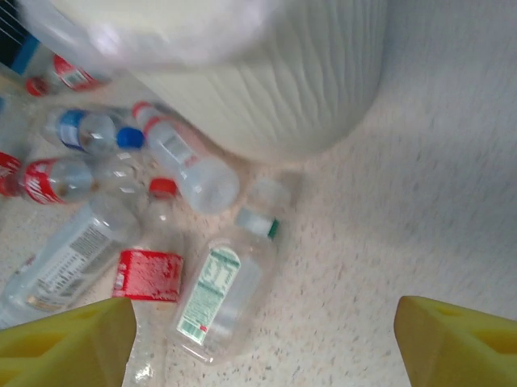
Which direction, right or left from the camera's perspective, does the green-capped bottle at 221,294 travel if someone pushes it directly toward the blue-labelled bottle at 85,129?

Left

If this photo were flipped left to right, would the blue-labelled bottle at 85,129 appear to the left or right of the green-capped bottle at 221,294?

Right

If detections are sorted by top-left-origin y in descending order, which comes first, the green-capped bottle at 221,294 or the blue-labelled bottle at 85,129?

The green-capped bottle

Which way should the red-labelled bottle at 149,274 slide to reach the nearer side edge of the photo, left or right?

Left

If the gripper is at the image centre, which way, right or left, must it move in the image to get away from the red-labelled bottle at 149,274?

Right

